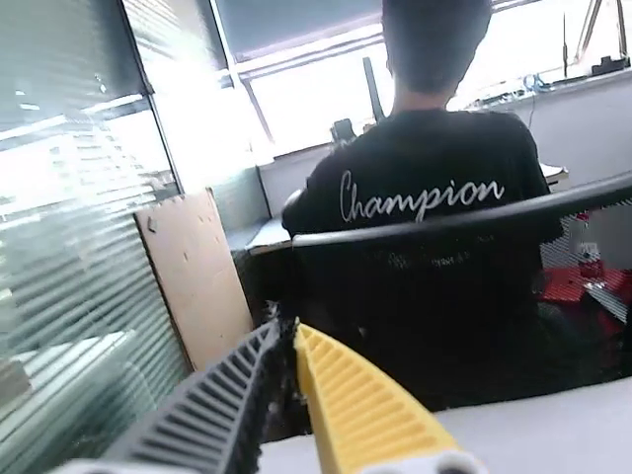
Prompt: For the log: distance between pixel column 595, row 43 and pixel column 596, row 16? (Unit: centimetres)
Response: 9.7 centimetres

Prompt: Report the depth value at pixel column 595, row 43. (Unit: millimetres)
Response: 1678 millimetres from the camera.

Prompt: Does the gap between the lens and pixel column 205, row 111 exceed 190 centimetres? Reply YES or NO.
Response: NO

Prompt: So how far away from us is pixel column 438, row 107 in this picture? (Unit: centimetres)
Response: Somewhere near 74.5 centimetres.

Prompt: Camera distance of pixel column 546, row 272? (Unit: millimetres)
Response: About 595 millimetres from the camera.

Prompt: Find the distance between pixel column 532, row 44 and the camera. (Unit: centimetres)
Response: Estimated at 171.1 centimetres.

